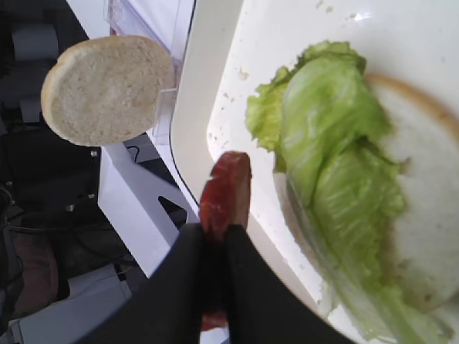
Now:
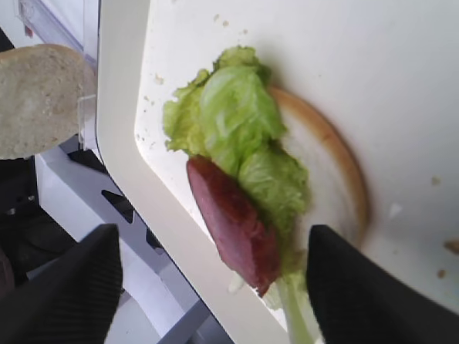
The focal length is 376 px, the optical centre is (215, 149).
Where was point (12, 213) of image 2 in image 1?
[71, 210]
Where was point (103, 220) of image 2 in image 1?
[157, 229]
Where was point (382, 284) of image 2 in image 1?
on the gripper
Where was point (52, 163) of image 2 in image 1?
[118, 163]
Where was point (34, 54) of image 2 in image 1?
[124, 43]
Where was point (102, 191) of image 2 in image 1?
[159, 197]
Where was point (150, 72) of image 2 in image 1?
[234, 67]
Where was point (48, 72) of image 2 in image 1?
[134, 63]
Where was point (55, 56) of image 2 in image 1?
[142, 48]
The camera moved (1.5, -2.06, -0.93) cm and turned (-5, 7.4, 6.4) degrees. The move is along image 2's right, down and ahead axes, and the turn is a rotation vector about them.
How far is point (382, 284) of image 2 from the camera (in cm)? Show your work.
Match in image 1: it moves with the camera, so can't triangulate
Depth by eye ≈ 8.2 cm
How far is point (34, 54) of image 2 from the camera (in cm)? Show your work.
Match in image 1: (124, 43)
Lens distortion: small
Corrected for the turn = (124, 43) rotated by (5, -7.4, -6.4) degrees = (53, 16)
Shift in y = 16 - 54 = -38 px
Pixels from centre = 16 - 149 = -133 px
Depth = (focal length × move down - pixels from centre × move ahead) / shift = (376 × (-2.06) - (-133) × (-0.93)) / (-38) = (-774.56 - 123.69) / (-38) = -898.25 / (-38) = 23.6 cm
